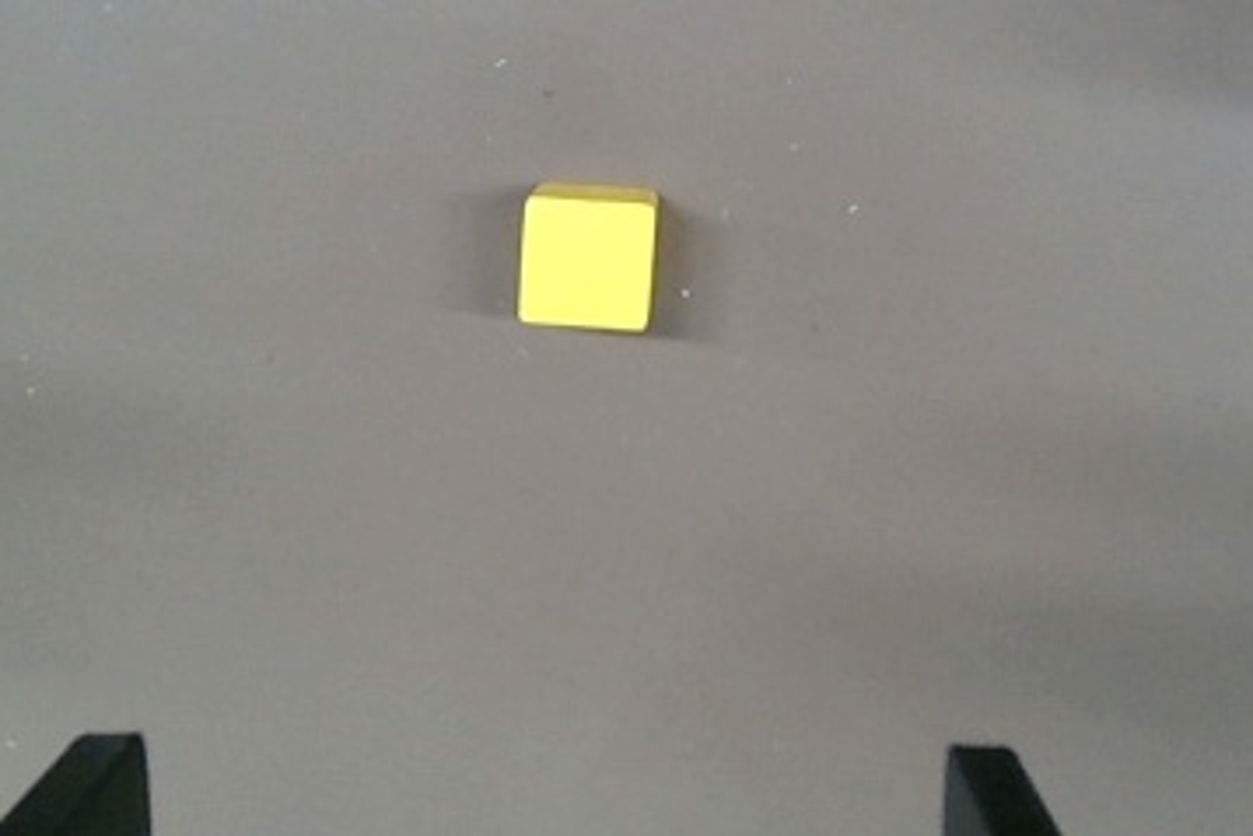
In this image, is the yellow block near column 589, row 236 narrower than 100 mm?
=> yes
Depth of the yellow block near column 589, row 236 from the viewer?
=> 514 mm
